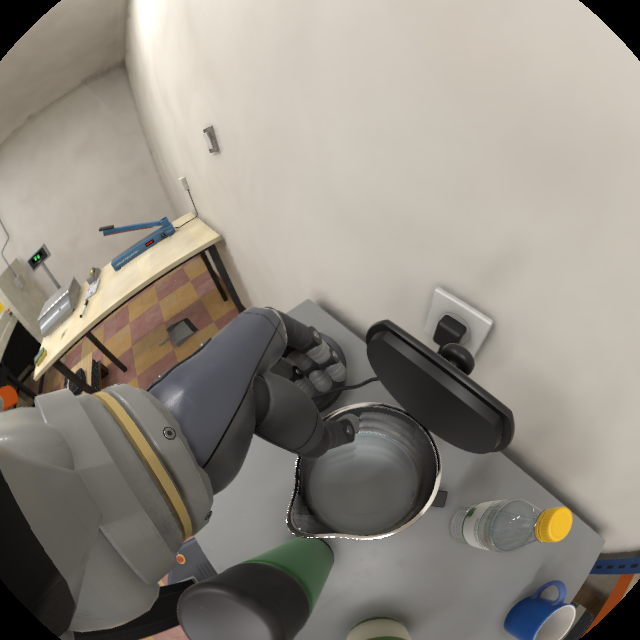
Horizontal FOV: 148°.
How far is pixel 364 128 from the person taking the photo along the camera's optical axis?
0.728 ft

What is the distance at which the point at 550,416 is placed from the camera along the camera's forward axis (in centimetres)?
20.7

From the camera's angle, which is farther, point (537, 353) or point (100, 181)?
point (100, 181)

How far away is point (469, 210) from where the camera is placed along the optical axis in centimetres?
19.3

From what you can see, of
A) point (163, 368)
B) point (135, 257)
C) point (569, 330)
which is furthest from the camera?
point (163, 368)

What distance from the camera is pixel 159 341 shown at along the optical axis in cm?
178.0

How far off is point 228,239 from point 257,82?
808mm

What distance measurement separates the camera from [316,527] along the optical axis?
0.501 ft

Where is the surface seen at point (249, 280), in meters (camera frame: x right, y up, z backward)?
(-0.331, 0.185, -1.122)

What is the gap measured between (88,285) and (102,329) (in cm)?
142.8

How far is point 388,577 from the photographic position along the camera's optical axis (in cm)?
20.3

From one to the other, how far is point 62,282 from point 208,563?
137.20 inches

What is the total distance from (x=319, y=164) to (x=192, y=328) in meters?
1.837

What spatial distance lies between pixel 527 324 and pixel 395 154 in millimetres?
230

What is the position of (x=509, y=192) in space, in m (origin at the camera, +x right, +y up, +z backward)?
(0.162, 0.109, -0.148)

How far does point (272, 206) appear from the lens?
1.688 ft

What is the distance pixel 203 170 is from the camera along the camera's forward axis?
0.773 meters

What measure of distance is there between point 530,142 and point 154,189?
135.12 inches

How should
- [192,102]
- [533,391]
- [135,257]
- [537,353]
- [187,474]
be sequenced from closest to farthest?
[187,474]
[537,353]
[533,391]
[192,102]
[135,257]

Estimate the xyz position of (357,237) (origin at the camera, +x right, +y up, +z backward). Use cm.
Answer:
(5.7, 12.5, -35.8)

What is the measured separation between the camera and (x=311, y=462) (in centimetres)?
27.2

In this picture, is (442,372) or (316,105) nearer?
(442,372)

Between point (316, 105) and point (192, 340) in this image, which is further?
point (192, 340)
